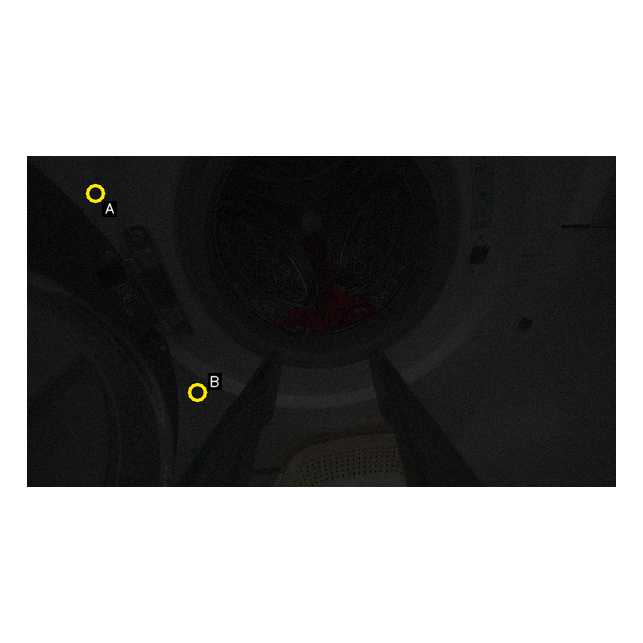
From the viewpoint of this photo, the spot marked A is 7.4 inches away.
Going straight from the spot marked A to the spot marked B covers 10.2 inches.
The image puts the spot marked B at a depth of 12.7 inches.
